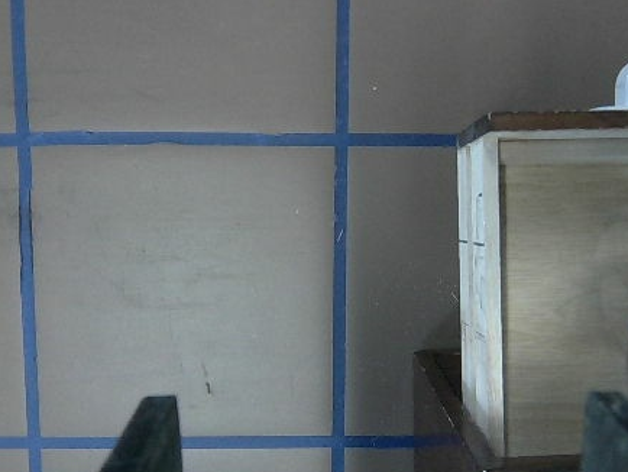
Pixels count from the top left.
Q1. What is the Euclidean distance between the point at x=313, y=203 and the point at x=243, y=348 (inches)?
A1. Approximately 4.8 in.

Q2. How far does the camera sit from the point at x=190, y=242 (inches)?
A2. Approximately 20.2 in.

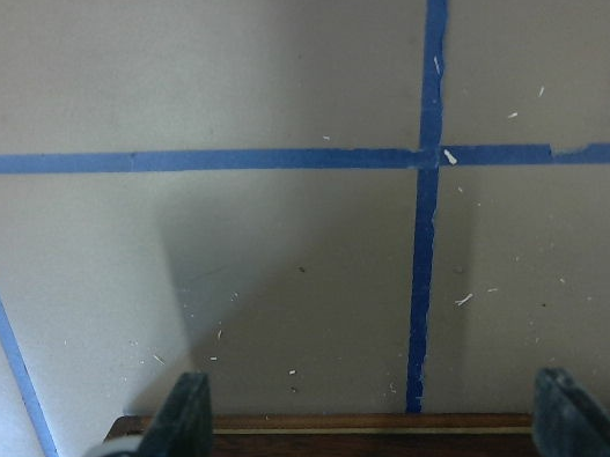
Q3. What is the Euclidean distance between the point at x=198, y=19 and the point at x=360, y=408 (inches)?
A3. Approximately 8.9 in.

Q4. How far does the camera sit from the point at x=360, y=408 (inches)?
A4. Approximately 12.4 in.

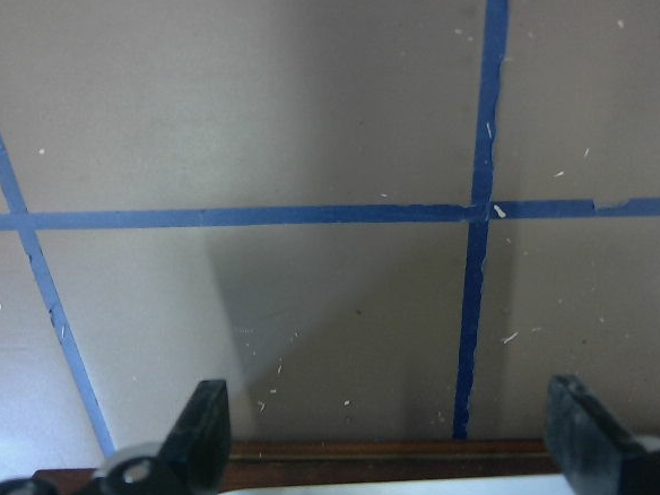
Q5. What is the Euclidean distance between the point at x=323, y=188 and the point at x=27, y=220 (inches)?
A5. Approximately 6.2 in.

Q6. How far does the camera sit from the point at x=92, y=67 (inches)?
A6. Approximately 9.5 in.

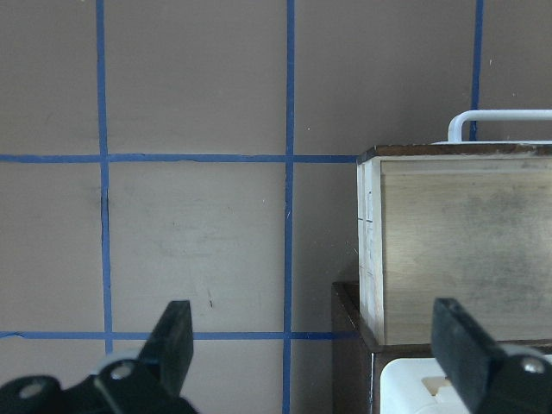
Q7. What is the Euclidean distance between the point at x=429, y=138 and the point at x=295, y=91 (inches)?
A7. Approximately 7.2 in.

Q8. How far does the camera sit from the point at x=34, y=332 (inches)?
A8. Approximately 20.8 in.

